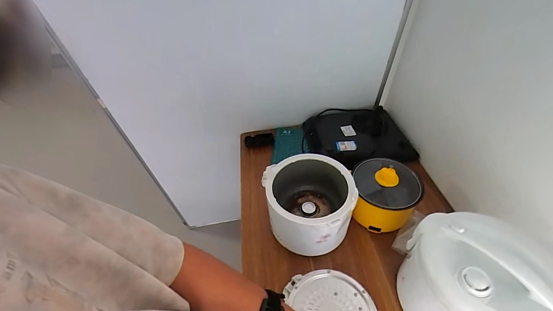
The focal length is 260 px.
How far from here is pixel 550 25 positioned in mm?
628

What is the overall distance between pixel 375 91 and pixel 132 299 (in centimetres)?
96.7

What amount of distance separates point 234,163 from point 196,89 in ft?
1.473

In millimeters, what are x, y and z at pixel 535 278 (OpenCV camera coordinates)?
(396, 188, 396)

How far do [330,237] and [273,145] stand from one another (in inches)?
18.96

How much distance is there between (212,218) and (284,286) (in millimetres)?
1037

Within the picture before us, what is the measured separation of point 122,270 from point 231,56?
0.613m

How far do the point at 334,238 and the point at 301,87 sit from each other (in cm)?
51.8

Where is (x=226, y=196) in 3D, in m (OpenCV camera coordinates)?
(-0.283, 0.232, 1.462)

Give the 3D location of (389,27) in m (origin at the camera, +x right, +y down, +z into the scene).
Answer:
(0.329, -0.371, 0.751)

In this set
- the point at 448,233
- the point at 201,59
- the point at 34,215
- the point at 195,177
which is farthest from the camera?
the point at 195,177

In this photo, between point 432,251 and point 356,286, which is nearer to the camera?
point 432,251

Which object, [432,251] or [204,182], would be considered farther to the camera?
[204,182]

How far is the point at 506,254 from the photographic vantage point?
16.71 inches

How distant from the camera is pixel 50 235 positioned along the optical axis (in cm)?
21.3

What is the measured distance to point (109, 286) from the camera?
0.261 m

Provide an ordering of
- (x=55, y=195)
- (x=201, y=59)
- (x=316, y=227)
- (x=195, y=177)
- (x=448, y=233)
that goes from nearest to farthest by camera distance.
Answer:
(x=55, y=195) < (x=448, y=233) < (x=316, y=227) < (x=201, y=59) < (x=195, y=177)

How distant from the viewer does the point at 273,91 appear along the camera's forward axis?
93.4 centimetres

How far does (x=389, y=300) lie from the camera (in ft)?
1.864

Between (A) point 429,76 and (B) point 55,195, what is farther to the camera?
(A) point 429,76

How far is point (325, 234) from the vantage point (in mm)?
562

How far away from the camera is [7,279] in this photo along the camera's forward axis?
17.0 cm

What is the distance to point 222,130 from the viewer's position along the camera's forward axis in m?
1.233
